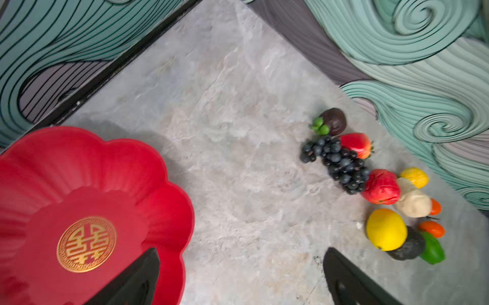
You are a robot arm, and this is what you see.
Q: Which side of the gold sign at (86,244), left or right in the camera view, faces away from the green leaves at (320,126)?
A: left
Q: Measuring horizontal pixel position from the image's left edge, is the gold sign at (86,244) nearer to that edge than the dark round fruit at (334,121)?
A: yes
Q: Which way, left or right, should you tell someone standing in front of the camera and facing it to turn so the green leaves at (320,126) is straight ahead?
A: left
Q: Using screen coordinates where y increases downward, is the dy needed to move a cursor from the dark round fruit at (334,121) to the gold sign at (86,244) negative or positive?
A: positive
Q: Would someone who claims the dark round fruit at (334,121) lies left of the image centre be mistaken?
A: yes
